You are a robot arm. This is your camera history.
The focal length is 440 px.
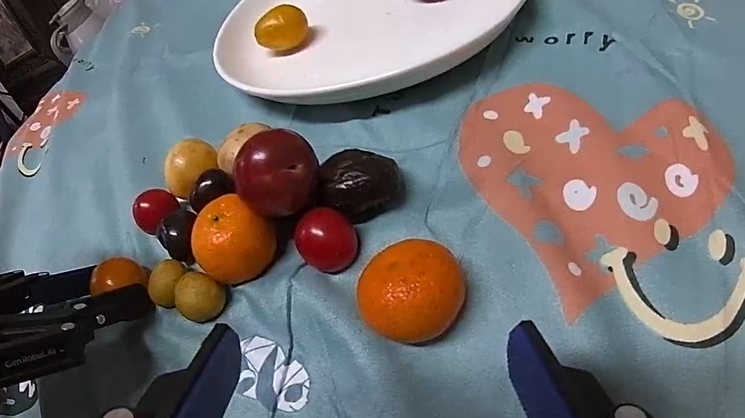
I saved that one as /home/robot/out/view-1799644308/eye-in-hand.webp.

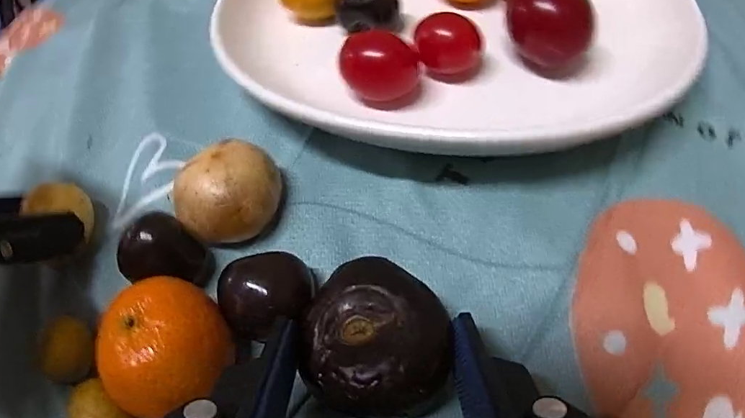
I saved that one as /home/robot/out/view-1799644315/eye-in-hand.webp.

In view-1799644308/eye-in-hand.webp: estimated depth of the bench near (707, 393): 5 inches
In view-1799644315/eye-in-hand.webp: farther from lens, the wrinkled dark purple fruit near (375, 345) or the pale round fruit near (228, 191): the pale round fruit
